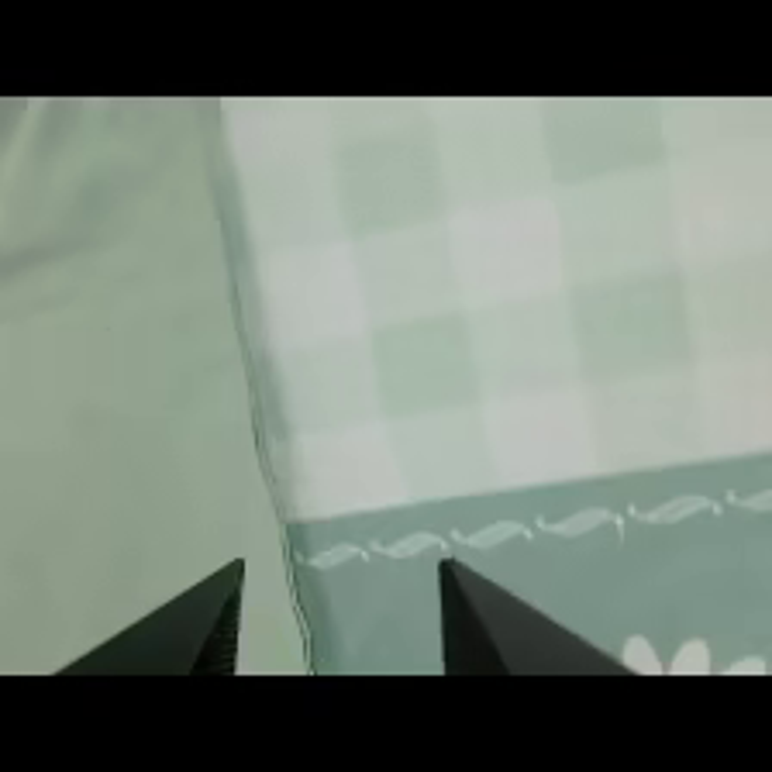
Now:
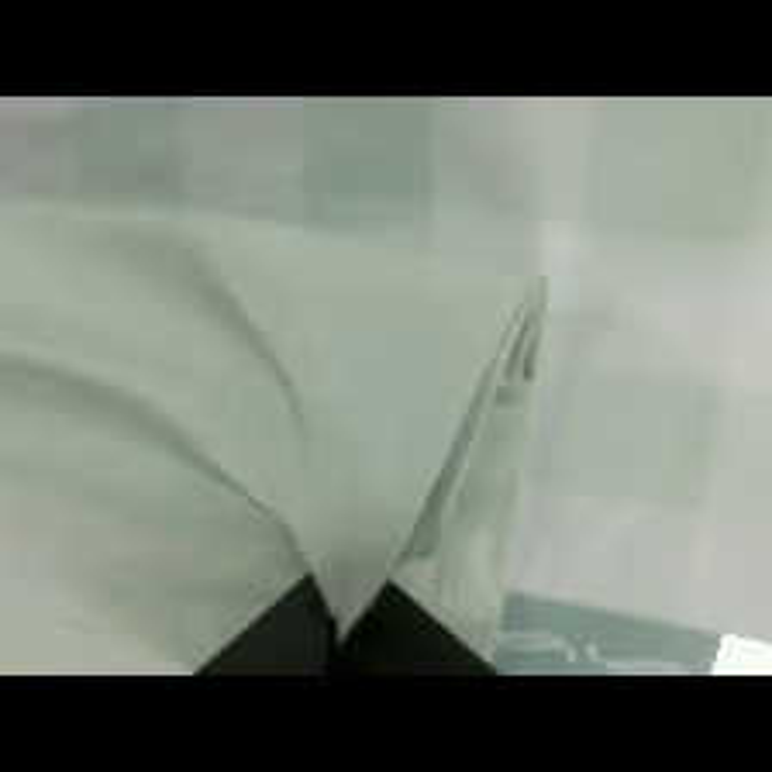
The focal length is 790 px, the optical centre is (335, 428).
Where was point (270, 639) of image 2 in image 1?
on the gripper
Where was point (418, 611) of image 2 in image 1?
on the gripper
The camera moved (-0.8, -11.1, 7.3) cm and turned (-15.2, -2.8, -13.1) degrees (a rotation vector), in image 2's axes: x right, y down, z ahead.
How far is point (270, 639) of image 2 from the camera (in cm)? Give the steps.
Same point in image 1: it moves with the camera, so can't triangulate
Depth: about 14.4 cm
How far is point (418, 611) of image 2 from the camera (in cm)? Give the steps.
Same point in image 1: it moves with the camera, so can't triangulate
Depth: about 16.0 cm
